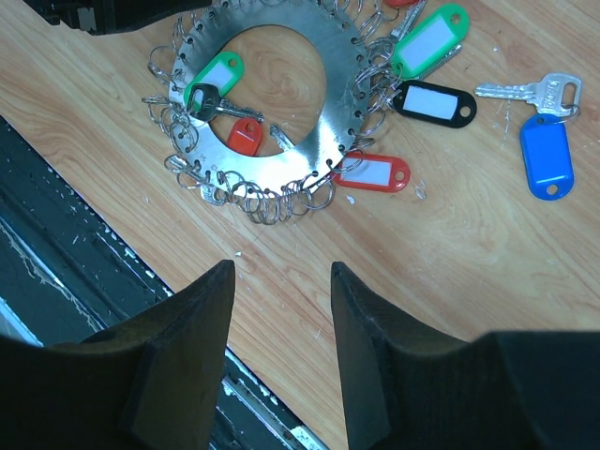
Turned upside down, would this picture show the green tag at (444,28) on the gripper's left?
Answer: yes
Looking from the camera, should the label 'the blue tag at (545,141) is on the left of the green tag at (444,28)' be rejected?
Answer: yes
If the gripper is at the image centre, which way, left or right, must it move in the image to reach the blue tag at (545,141)?
Answer: right
